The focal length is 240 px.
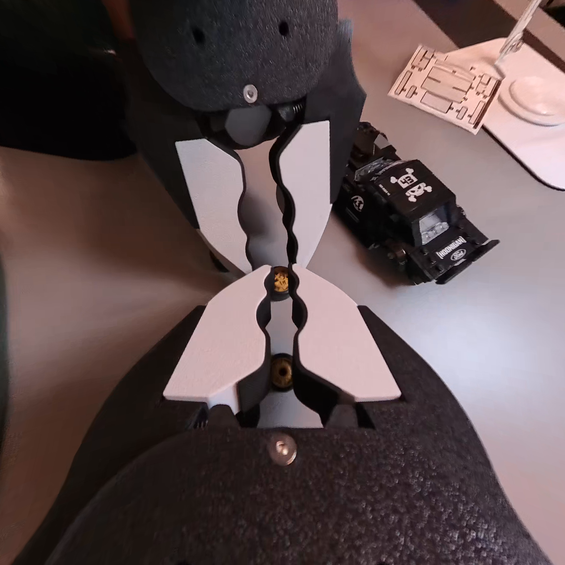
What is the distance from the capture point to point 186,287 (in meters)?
0.180

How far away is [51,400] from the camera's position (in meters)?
0.149

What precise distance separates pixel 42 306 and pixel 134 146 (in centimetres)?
15.4

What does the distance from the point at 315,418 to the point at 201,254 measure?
14.5 cm

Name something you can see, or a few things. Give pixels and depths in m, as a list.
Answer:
- black car [413, 220]: 0.166 m
- sticker sheet [443, 88]: 0.268 m

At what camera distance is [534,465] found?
0.154 m

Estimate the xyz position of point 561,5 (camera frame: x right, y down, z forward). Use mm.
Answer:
(1814, -1805, 1542)

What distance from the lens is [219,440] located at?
0.166 feet

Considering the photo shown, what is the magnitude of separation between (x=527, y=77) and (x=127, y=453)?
0.487 m

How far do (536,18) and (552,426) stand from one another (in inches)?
22.53

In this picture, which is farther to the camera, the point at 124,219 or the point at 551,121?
the point at 551,121

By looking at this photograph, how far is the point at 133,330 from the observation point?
0.167 m

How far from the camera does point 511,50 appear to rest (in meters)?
0.288

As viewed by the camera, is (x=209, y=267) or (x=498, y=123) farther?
(x=498, y=123)

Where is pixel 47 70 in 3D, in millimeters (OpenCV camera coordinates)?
(-204, -184, 205)

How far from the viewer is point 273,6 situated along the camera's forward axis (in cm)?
8.2

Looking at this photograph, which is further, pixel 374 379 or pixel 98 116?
pixel 98 116

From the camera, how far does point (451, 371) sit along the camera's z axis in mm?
171
